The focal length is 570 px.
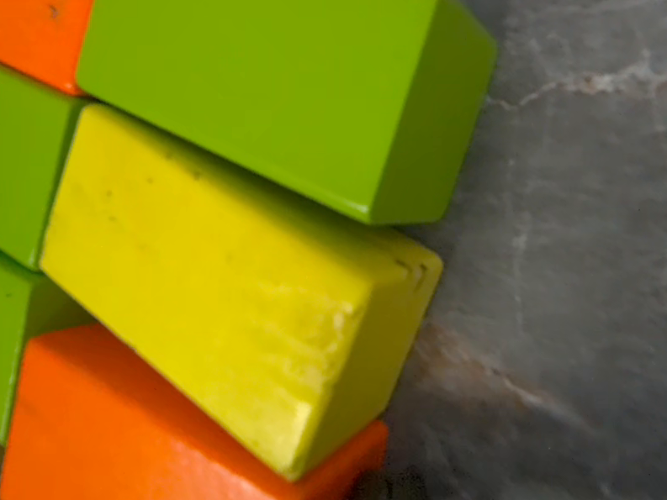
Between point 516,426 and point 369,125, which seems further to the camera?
point 516,426

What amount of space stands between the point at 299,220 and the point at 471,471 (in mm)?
51

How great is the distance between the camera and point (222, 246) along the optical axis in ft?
0.27

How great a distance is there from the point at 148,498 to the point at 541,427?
0.200 ft

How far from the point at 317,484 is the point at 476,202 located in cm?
4.8

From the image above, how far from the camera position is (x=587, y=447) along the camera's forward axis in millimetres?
89

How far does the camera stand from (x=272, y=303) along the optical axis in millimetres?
78

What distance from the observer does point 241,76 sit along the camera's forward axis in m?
0.08

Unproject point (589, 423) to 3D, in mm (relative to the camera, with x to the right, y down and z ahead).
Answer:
(40, 25, 88)

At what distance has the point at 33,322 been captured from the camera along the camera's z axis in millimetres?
103

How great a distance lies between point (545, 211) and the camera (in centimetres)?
8.9

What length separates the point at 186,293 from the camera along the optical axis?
0.09 metres

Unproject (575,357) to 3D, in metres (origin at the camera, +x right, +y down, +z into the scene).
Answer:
(0.039, 0.016, 0.089)

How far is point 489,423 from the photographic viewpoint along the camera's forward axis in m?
0.10

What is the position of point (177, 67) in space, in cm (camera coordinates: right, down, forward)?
(-2.3, -2.6, 8.5)

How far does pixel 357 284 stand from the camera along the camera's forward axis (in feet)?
0.24

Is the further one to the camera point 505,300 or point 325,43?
point 505,300

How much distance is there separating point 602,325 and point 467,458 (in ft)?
0.10

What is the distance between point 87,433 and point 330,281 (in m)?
0.05
